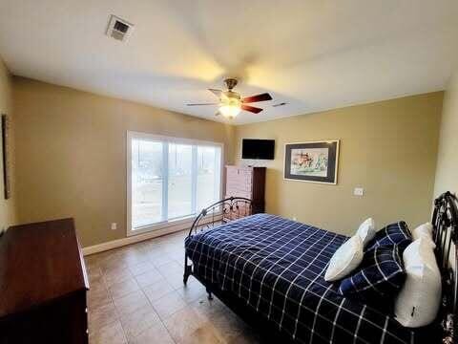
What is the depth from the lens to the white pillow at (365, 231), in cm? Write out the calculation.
Edge pixels: (372, 218), (357, 235)
Actual span across the line of sight ≈ 22.4 cm
Span in pixels = √((372 - 357)² + (235 - 218)²) = 23 px
Focal length ≈ 200 px
Depth = focal length · actual span / span in pixels = 200 · 22.4 / 23 = 194.8 cm
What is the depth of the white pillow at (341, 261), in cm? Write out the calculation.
Edge pixels: (324, 280), (362, 242)
Actual span across the line of sight ≈ 40.1 cm
Span in pixels = √((362 - 324)² + (280 - 242)²) = 54 px
Depth = focal length · actual span / span in pixels = 200 · 40.1 / 54 = 148.5 cm
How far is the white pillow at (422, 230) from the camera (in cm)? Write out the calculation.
Edge pixels: (412, 231), (432, 231)
Actual span across the line of sight ≈ 17.5 cm
Span in pixels = 432 - 412 = 20 px
Depth = focal length · actual span / span in pixels = 200 · 17.5 / 20 = 175.0 cm
